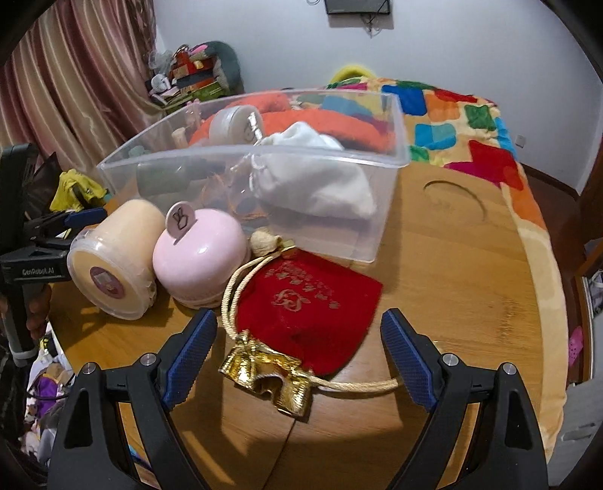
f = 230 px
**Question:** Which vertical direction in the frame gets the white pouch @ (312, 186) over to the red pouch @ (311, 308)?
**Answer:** down

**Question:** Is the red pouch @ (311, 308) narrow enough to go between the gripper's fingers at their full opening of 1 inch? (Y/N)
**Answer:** N

